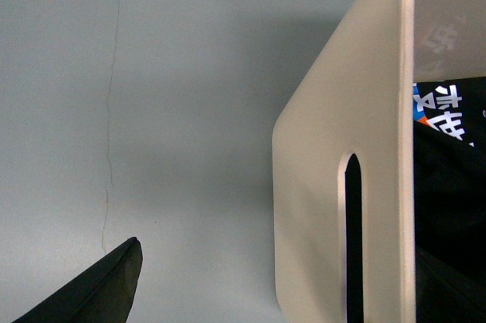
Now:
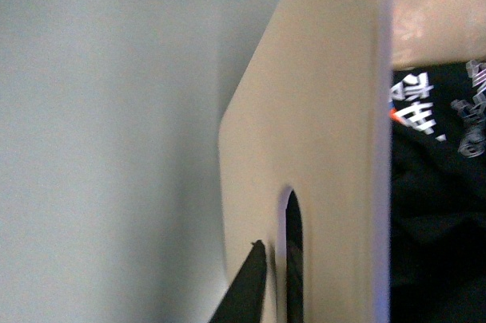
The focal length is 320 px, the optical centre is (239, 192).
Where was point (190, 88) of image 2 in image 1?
[236, 45]
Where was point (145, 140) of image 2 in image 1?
[183, 97]
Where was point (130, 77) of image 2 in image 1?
[170, 27]
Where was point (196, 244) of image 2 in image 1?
[232, 214]
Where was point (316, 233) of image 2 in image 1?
moved
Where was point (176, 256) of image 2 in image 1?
[210, 226]
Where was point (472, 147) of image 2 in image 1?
out of view
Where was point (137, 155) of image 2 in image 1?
[174, 113]
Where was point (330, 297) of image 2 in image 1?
on the gripper
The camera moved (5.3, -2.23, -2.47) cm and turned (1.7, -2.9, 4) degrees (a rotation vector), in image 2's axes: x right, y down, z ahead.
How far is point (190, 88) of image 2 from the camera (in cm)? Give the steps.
In image 1: (236, 45)
Lens distortion: small
Corrected for the turn = (236, 45) rotated by (-1.7, 2.9, -4) degrees = (242, 56)
Parallax in x = 242 - 190 = 52 px
Pixels from centre = 242 - 239 = 3 px
Depth = (focal length × move right - pixels from centre × move ahead) / parallax = (320 × 5.3 - 3 × (-2.47)) / 52 = (1696 - (-7.41)) / 52 = 1703.41 / 52 = 32.8 cm
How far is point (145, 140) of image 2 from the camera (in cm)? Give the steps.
In image 1: (183, 97)
Lens distortion: small
Corrected for the turn = (183, 97) rotated by (-1.7, 2.9, -4) degrees = (194, 111)
Parallax in x = 194 - 145 = 49 px
Pixels from centre = 194 - 239 = -45 px
Depth = (focal length × move right - pixels from centre × move ahead) / parallax = (320 × 5.3 - (-45) × (-2.47)) / 49 = (1696 - 111.15) / 49 = 1584.85 / 49 = 32.3 cm
